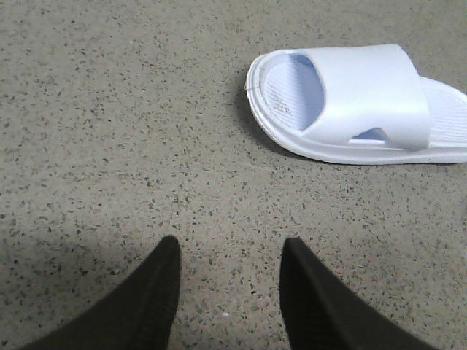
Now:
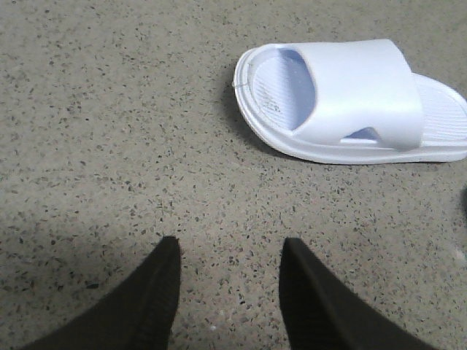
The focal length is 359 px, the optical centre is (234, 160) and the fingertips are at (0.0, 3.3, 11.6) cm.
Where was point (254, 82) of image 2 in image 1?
[266, 85]
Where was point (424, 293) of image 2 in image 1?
[432, 290]
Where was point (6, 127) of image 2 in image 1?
[36, 127]
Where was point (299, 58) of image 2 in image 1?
[309, 63]
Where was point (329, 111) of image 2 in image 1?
[337, 113]
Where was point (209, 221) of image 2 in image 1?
[222, 215]
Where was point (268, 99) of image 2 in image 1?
[279, 101]
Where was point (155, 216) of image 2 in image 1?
[172, 209]
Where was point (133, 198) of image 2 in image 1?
[152, 193]
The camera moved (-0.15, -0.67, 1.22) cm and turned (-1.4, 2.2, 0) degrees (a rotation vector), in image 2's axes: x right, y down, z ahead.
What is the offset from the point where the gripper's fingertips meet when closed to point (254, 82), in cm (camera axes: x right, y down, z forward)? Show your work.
Same point in image 1: (266, 85)
Lens distortion: small
With the camera's turn undone = (266, 85) rotated by (1.4, -2.2, 0) degrees = (252, 76)
Parallax in y = 76 - 82 = -6 px, too small to triangulate
Estimated depth ~ 24.2 cm
Right of the camera = (x - centre x) * depth / focal length = (254 - 234) * 24.2 / 359 = 1.3 cm
Down from the camera = (y - centre y) * depth / focal length = (82 - 160) * 24.2 / 359 = -5.3 cm
Offset = (right, down, depth) - fingertips = (1.3, -5.3, 24.2) - (0.0, 3.3, 11.6) = (1.3, -8.6, 12.6) cm
Between the fingers? no
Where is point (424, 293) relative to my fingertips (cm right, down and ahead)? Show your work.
Same point in image 1: (432, 290)
Lens distortion: small
With the camera's turn undone = (432, 290) rotated by (1.4, -2.2, 0) degrees = (413, 278)
Parallax in y = 278 - 293 = -15 px
Pixels from centre = 278 - 160 = 118 px
Depth = (focal length * move down - pixels from centre * move ahead) / parallax = (359 * (-0.67) - 118 * 1.22) / (-15) = (-240.53 - 143.96) / (-15) = -384.49 / (-15) = 25.6 cm
Right of the camera ~ 13.4 cm
Down from the camera ~ 9.4 cm
Offset = (right, down, depth) - fingertips = (13.4, 9.4, 25.6) - (0.0, 3.3, 11.6) = (13.4, 6.1, 14.0) cm
Between the fingers? no
